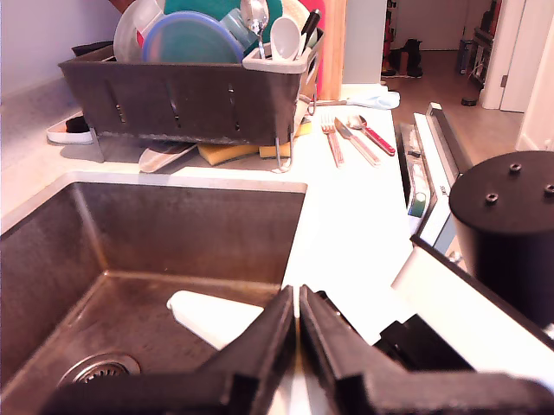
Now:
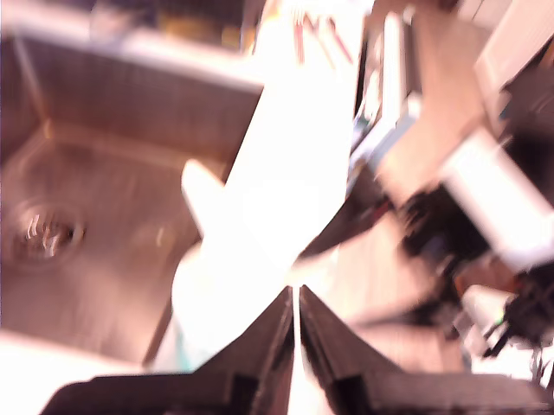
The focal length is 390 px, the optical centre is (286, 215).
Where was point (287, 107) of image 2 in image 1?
[335, 206]
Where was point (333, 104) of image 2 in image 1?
[383, 194]
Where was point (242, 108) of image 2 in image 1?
[289, 218]
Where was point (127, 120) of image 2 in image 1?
[179, 253]
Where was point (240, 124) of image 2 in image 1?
[289, 235]
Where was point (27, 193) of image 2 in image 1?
[84, 344]
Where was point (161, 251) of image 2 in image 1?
hidden
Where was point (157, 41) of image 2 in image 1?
[201, 173]
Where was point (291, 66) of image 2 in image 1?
[331, 168]
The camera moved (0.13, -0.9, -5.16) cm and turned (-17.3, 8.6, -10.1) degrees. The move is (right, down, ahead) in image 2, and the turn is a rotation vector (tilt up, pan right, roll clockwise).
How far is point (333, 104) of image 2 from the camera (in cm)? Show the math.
In image 1: (383, 194)
Lens distortion: small
Corrected for the turn = (383, 194) rotated by (17.3, -8.6, 10.1) degrees = (339, 86)
Parallax in y = 86 − 104 = -18 px
Pixels from centre = 86 − 215 = -129 px
Depth = (focal length × move down − pixels from centre × move ahead) / parallax = (390 × (-0.9) − (-129) × (-5.16)) / (-18) = (-351 − 665.64) / (-18) = -1016.64 / (-18) = 56.5 cm
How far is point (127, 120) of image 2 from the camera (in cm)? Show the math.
In image 1: (179, 253)
Lens distortion: small
Corrected for the turn = (179, 253) rotated by (17.3, -8.6, 10.1) degrees = (115, 106)
Parallax in y = 106 − 120 = -14 px
Pixels from centre = 106 − 215 = -109 px
Depth = (focal length × move down − pixels from centre × move ahead) / parallax = (390 × (-0.9) − (-109) × (-5.16)) / (-14) = (-351 − 562.44) / (-14) = -913.44 / (-14) = 65.2 cm
